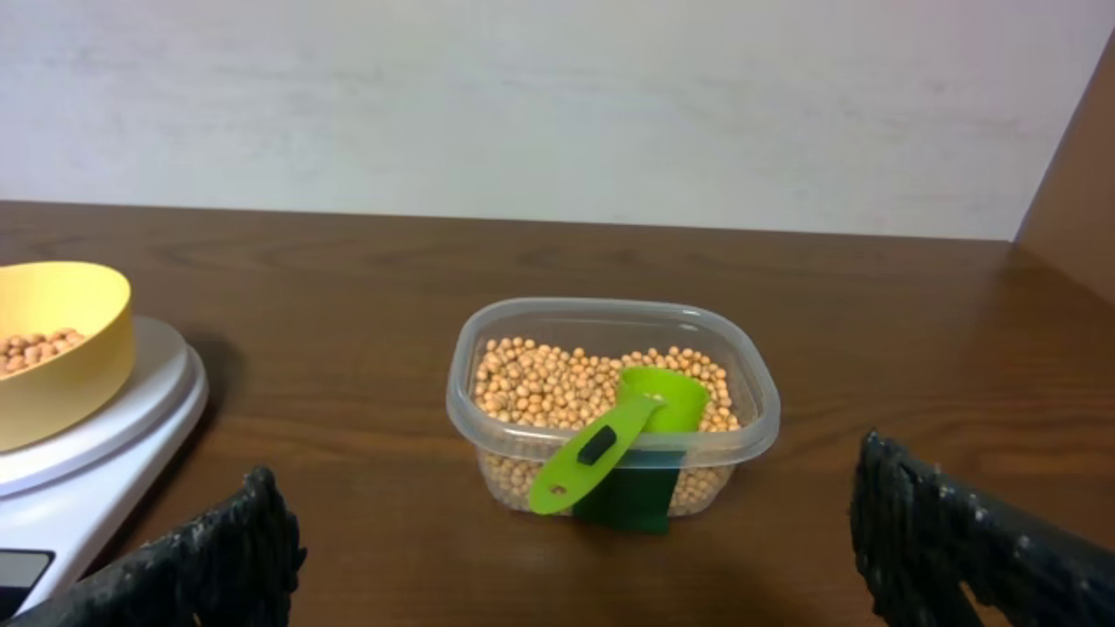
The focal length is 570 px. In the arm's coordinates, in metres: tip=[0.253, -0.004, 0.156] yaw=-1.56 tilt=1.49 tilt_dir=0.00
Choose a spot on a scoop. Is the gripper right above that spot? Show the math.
Scoop: pixel (664, 399)
Spot straight below the gripper: below the image
Offset right in the image ≈ 0.063 m
Offset up in the image ≈ 0.159 m
Image right, in the arm's axes = (cos(yaw), sin(yaw)) = (cos(-1.56), sin(-1.56)) = (0.011, -1.000)
Image up, in the arm's axes = (-sin(yaw), cos(yaw)) = (1.000, 0.011)
Move = offset right * image right + offset up * image up = 0.063 * (0.011, -1.000) + 0.159 * (1.000, 0.011) = (0.160, -0.061) m
Goal = tip + move = (0.253, -0.004) + (0.160, -0.061) = (0.413, -0.065) m
Length of the move = sqrt(0.160^2 + (-0.061)^2) = 0.171 m
Lined up (within 0.02 m)? 0.171 >= 0.02, so no
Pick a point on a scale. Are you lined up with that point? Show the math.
Scale: pixel (75, 478)
Spot straight below the gripper: below the image
Offset right in the image ≈ -0.221 m
Offset up in the image ≈ 0.129 m
Image right, in the arm's axes = (cos(yaw), sin(yaw)) = (cos(-1.56), sin(-1.56)) = (0.011, -1.000)
Image up, in the arm's axes = (-sin(yaw), cos(yaw)) = (1.000, 0.011)
Move = offset right * image right + offset up * image up = -0.221 * (0.011, -1.000) + 0.129 * (1.000, 0.011) = (0.127, 0.222) m
Goal = tip + move = (0.253, -0.004) + (0.127, 0.222) = (0.380, 0.218) m
Length of the move = sqrt(0.127^2 + 0.222^2) = 0.256 m
Lined up (within 0.02 m)? 0.256 >= 0.02, so no
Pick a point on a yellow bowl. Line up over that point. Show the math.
Yellow bowl: pixel (60, 295)
Spot straight below the gripper: below the image
Offset right in the image ≈ -0.277 m
Offset up in the image ≈ 0.217 m
Image right, in the arm's axes = (cos(yaw), sin(yaw)) = (cos(-1.56), sin(-1.56)) = (0.011, -1.000)
Image up, in the arm's axes = (-sin(yaw), cos(yaw)) = (1.000, 0.011)
Move = offset right * image right + offset up * image up = -0.277 * (0.011, -1.000) + 0.217 * (1.000, 0.011) = (0.214, 0.279) m
Goal = tip + move = (0.253, -0.004) + (0.214, 0.279) = (0.467, 0.275) m
Length of the move = sqrt(0.214^2 + 0.279^2) = 0.352 m
Already lined up (within 0.02 m)? 0.352 >= 0.02, so no
